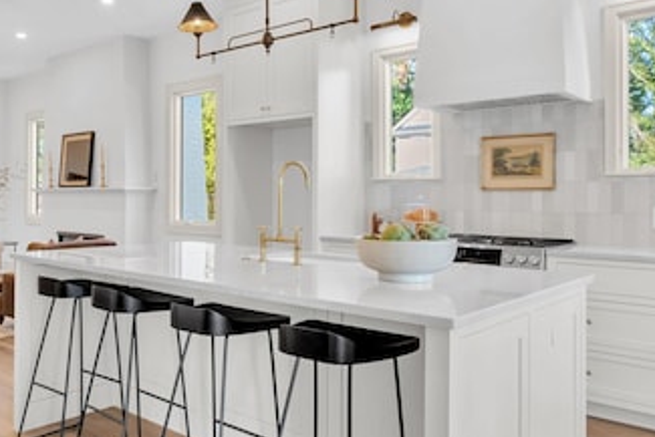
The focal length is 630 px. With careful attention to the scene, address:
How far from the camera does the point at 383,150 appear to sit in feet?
16.9

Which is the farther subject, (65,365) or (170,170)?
(170,170)

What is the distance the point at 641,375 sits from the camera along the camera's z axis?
3635mm

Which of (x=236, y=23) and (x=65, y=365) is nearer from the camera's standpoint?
(x=65, y=365)

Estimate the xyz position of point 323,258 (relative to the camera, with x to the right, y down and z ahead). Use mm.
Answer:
(-35, 192, 3089)

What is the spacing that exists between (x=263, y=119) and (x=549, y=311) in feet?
10.9

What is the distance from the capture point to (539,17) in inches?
154

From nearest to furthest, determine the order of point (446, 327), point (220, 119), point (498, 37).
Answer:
1. point (446, 327)
2. point (498, 37)
3. point (220, 119)

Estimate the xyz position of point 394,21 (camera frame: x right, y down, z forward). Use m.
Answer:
(0.48, -1.52, 4.98)

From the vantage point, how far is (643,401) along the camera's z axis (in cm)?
364

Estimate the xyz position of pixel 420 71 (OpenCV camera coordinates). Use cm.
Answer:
(59, -98, 434)

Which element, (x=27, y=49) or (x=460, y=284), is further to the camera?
(x=27, y=49)

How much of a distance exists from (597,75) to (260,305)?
9.12ft

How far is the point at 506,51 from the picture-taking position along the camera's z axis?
13.2 feet

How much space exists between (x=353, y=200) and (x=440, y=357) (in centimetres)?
344

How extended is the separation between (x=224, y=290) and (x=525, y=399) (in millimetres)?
1000

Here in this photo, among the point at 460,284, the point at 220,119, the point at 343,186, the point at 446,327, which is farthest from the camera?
the point at 220,119

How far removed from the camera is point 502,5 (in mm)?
4035

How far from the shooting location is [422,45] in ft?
14.2

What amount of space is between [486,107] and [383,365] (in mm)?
2591

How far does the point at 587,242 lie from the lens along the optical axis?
14.0ft

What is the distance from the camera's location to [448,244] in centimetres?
223

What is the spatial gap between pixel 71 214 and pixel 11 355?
3.18m
